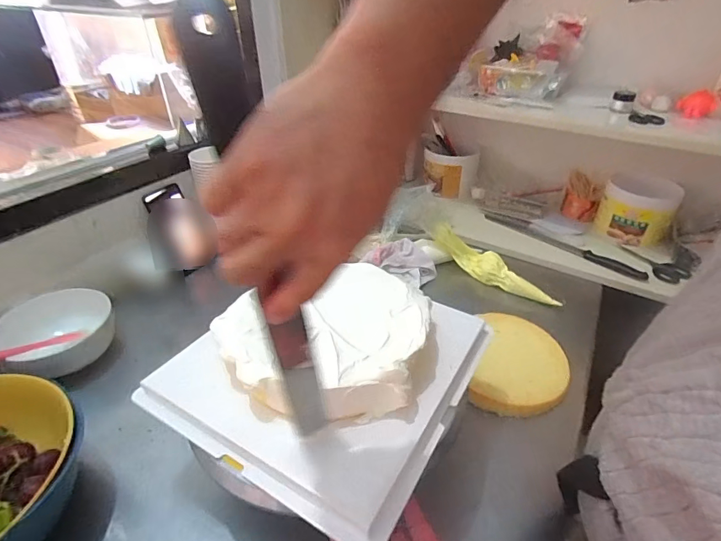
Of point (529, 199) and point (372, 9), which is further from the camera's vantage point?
point (529, 199)

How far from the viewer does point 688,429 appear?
22.1cm

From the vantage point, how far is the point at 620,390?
0.963ft

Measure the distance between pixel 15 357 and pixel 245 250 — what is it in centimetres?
53.9

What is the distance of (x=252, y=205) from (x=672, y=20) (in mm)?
1010

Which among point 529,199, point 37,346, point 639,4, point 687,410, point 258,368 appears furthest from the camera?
point 529,199

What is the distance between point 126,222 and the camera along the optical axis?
0.756 metres

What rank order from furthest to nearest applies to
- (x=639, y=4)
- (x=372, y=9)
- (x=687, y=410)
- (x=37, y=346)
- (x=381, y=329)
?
(x=639, y=4) > (x=37, y=346) > (x=381, y=329) > (x=687, y=410) > (x=372, y=9)

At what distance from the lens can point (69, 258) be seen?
27.34 inches

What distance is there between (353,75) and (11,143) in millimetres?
1802

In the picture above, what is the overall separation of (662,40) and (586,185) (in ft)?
1.035

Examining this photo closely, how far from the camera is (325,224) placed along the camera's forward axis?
20.3cm

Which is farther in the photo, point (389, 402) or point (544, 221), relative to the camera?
point (544, 221)

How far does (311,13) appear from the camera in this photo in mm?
1258

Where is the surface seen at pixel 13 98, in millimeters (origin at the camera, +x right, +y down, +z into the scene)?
(-1385, -688, 1731)

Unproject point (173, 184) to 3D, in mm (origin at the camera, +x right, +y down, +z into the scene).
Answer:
(-357, -165, 815)

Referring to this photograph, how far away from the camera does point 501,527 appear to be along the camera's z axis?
0.441m

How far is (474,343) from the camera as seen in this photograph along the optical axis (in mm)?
468

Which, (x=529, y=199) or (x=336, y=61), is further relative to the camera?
(x=529, y=199)

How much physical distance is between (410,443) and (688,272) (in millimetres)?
744

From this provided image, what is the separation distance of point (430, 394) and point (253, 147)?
298 millimetres

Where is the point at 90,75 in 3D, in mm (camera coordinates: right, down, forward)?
(-1117, -809, 1782)

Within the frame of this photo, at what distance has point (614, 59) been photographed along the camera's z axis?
0.859 m
